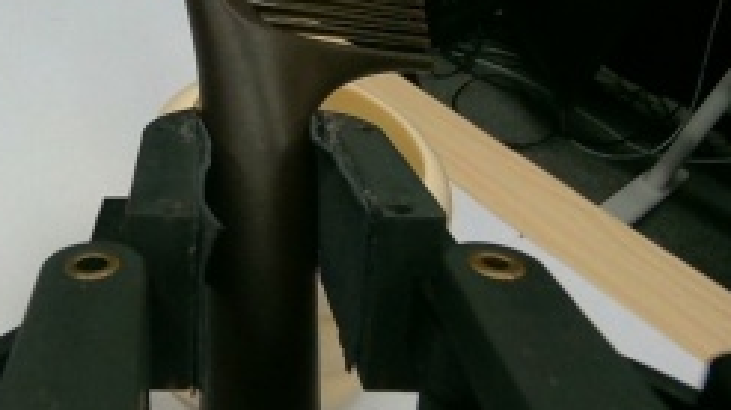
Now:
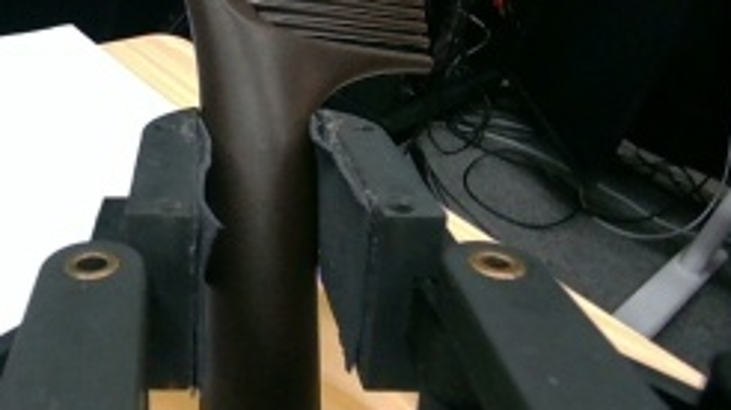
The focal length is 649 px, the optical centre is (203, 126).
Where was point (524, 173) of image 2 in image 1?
[510, 97]
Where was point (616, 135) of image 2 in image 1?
[596, 62]
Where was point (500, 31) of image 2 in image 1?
out of view
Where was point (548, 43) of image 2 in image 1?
out of view
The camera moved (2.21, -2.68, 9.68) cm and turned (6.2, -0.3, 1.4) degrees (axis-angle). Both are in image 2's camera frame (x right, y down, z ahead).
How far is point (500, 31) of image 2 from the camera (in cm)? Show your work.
Match in image 1: out of view, so can't triangulate
Depth by eye ≈ 174.3 cm
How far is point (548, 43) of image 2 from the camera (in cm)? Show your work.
Match in image 1: out of view, so can't triangulate
Depth by eye ≈ 163.2 cm
